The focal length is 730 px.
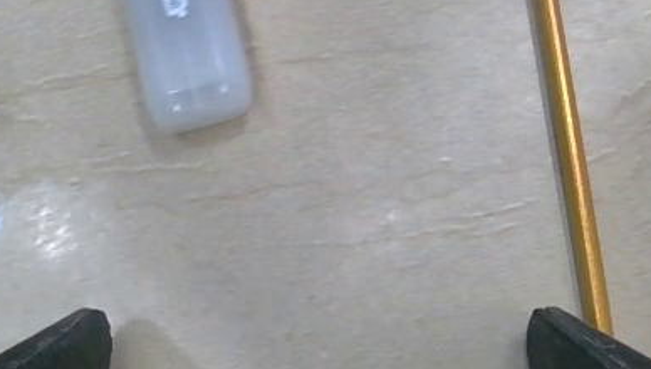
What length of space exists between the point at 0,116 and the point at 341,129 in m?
0.080

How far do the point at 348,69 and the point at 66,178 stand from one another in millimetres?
69

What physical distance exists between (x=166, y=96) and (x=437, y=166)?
61 mm

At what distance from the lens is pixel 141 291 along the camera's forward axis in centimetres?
15.9

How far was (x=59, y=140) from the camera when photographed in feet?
0.557

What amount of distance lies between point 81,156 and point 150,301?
0.124 ft

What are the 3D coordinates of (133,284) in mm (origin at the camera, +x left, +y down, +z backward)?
(42, 22, -159)

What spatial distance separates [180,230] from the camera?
0.162 meters

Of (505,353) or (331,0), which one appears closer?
(505,353)

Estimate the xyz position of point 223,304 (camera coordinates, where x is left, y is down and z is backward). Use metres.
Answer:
(0.022, 0.026, -0.157)

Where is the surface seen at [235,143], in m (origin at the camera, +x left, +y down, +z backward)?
(0.020, -0.009, -0.167)

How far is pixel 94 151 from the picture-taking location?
16.8cm

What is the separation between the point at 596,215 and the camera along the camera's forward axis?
6.19 inches

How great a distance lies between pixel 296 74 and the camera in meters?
0.171

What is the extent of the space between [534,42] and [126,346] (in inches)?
4.48

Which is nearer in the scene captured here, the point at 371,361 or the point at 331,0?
the point at 371,361

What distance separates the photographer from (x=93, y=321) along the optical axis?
139 mm

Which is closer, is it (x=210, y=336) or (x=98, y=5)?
(x=210, y=336)

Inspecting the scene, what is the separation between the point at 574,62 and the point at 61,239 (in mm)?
122

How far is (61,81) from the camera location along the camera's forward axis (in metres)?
0.174

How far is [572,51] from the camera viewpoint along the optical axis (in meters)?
0.168
